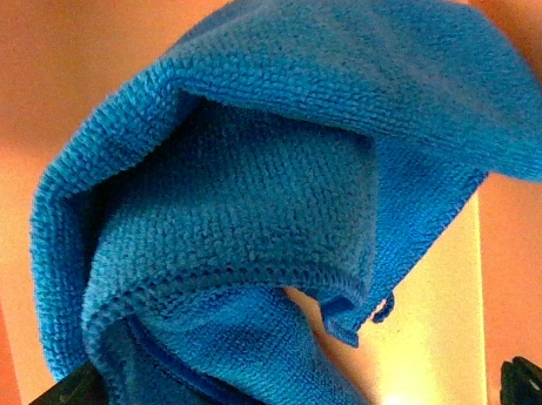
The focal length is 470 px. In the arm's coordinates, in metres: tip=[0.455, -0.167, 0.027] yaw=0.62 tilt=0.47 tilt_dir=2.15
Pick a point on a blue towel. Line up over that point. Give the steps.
Blue towel: pixel (272, 248)
Spot straight below the gripper: (277, 320)
Error right in the picture ≈ -0.006 m
Error up in the picture ≈ 0.025 m
Picture right, in the arm's axes = (cos(yaw), sin(yaw)) = (cos(0.62), sin(0.62)) = (0.814, 0.581)
Picture up, in the arm's axes = (-sin(yaw), cos(yaw)) = (-0.581, 0.814)
Move = error right * picture right + error up * picture up = -0.006 * (0.814, 0.581) + 0.025 * (-0.581, 0.814) = (-0.019, 0.017) m
New position = tip + move = (0.455, -0.167) + (-0.019, 0.017) = (0.436, -0.150) m
Length of the move = sqrt((-0.019)^2 + 0.017^2) = 0.025 m
Lined up before the move (within 0.02 m)? 0.025 >= 0.02, so no
